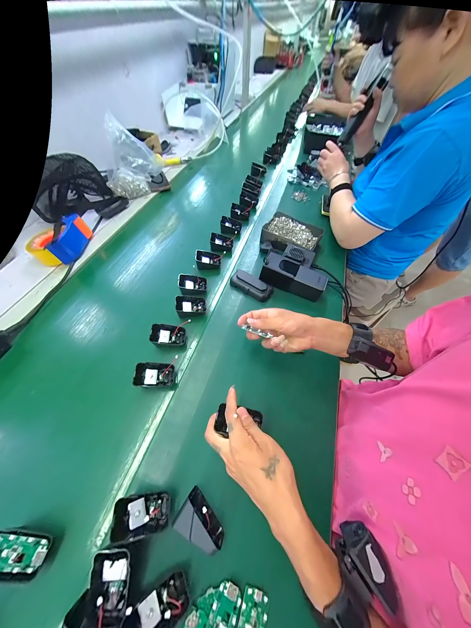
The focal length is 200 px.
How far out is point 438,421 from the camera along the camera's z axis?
0.196 meters

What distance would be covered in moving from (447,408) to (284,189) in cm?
87.9

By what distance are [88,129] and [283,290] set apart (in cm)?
157.1

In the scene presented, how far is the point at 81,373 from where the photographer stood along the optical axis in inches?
24.06

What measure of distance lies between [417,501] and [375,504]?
0.063 m

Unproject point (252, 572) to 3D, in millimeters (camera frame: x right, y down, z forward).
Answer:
(22, 338, 265)

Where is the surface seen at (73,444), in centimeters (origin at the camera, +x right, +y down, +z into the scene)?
(-42.4, 34.2, 53.0)

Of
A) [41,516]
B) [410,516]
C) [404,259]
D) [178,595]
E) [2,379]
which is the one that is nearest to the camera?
[410,516]

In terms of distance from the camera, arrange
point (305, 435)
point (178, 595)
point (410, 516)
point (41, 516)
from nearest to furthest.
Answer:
1. point (410, 516)
2. point (178, 595)
3. point (305, 435)
4. point (41, 516)

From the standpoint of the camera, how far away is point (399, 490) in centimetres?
20.5

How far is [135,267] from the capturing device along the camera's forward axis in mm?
560

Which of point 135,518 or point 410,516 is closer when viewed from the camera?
point 410,516

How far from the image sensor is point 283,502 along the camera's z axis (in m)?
0.222

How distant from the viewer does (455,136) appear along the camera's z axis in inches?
15.89

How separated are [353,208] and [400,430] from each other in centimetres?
52.2

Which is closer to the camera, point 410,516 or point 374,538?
point 410,516

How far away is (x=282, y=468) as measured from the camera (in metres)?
0.239

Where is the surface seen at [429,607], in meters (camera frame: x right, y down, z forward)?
(0.158, 0.239, 0.165)

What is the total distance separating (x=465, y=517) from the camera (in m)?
0.152

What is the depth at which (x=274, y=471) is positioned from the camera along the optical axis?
0.769 feet

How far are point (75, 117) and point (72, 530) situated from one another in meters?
1.818

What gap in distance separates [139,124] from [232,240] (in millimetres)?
1138

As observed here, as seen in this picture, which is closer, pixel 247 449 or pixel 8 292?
pixel 247 449
